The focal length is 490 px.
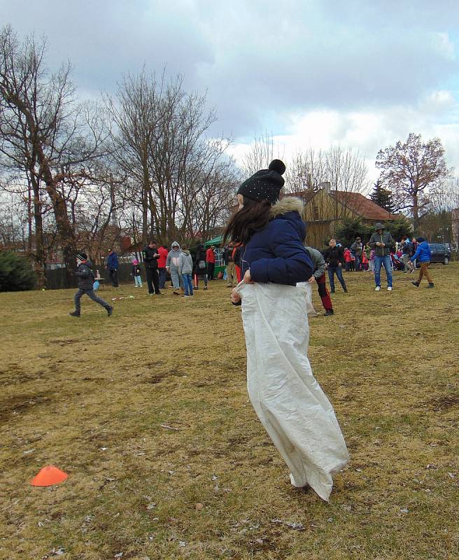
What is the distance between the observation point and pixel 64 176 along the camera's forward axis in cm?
2959

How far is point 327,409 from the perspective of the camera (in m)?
3.08

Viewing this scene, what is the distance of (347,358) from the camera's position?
6.98 meters

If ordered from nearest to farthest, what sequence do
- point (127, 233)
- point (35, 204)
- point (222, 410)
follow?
point (222, 410) → point (35, 204) → point (127, 233)

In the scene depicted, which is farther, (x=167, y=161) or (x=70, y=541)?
(x=167, y=161)

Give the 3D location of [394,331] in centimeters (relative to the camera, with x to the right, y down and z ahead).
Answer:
(293, 91, 880)

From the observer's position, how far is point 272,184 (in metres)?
3.14

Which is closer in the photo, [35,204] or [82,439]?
[82,439]

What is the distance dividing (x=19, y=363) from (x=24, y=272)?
69.2ft

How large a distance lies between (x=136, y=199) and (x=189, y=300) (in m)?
15.7

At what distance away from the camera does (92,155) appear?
31.0m

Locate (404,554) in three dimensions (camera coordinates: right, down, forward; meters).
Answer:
(0.90, 1.42, 2.56)

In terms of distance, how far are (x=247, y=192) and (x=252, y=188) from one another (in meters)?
0.04

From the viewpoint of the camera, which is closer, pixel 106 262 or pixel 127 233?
pixel 106 262

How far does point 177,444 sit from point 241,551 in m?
1.63

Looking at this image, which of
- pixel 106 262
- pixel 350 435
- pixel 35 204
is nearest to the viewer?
pixel 350 435

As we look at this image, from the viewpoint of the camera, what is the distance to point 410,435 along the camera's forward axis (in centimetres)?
412

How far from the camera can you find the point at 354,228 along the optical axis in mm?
34656

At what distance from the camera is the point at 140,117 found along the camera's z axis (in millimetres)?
30062

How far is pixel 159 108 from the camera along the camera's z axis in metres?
30.2

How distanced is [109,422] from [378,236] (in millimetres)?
12153

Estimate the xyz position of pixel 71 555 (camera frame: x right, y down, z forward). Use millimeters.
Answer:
(-882, 1533, 2754)

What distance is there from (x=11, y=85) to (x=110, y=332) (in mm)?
26568
